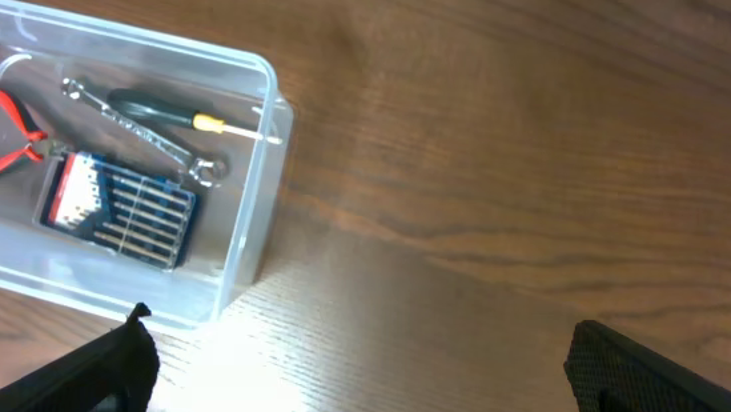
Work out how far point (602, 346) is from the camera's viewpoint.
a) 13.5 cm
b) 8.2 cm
b
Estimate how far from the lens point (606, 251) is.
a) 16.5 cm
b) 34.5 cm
b
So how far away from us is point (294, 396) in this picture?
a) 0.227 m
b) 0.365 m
b
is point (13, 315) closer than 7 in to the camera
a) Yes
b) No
b
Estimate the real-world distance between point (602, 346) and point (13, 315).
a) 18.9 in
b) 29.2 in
a
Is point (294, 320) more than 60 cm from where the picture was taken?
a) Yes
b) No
b
